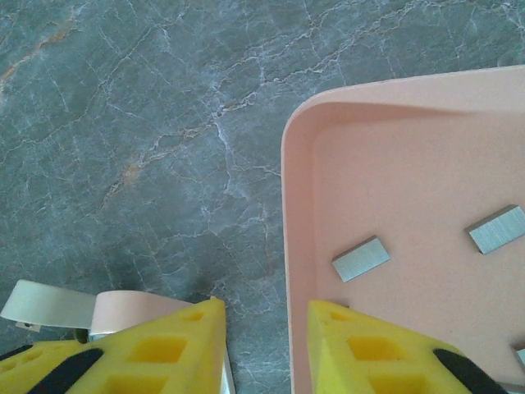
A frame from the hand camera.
Give the straight-line distance between the salmon-pink tray near (404, 162) and the tool tip.

10.3 centimetres

fingertips to the longer block near (504, 226) under 7 centimetres?

no

